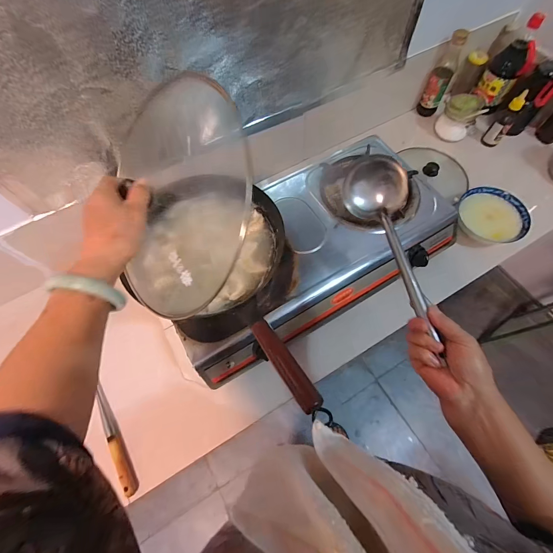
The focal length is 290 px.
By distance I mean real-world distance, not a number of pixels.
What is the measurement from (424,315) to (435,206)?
0.42m

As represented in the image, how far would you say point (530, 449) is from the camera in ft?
1.04

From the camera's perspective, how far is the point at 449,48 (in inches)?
32.32

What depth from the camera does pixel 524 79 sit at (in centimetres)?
82.3

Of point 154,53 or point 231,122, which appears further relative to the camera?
point 231,122

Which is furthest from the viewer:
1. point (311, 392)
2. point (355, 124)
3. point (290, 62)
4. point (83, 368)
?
point (355, 124)

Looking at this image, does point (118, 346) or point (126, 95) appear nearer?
point (126, 95)

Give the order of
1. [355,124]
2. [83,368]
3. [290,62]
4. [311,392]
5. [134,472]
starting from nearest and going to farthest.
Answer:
[83,368], [311,392], [134,472], [290,62], [355,124]

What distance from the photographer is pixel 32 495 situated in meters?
0.21

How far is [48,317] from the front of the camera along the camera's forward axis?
269 mm

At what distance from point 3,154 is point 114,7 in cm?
31.2

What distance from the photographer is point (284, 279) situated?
657 millimetres

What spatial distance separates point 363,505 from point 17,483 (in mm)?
249

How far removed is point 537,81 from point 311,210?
28.37 inches

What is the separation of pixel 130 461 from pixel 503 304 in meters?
1.62

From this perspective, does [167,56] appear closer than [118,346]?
Yes

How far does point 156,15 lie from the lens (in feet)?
1.57

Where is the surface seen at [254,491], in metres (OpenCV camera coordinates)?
(-0.021, 0.206, 0.280)

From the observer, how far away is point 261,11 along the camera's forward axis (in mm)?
558

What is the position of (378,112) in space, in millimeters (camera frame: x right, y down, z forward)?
(366, -589, 1053)

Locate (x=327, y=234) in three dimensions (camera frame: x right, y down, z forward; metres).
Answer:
(0.124, -0.102, 0.713)

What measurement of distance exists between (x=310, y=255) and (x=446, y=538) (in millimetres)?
545

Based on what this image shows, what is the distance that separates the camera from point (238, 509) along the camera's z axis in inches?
10.47
